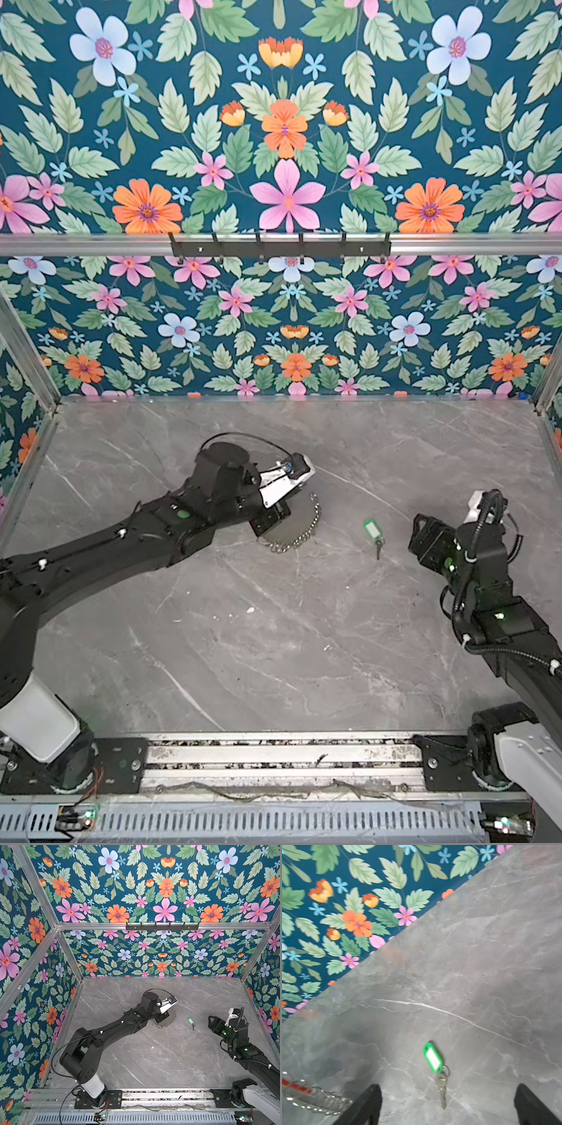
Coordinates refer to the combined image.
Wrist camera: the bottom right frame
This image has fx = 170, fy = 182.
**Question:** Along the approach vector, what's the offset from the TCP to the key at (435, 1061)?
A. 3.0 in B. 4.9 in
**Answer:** B

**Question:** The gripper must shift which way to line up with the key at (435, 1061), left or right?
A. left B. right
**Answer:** A

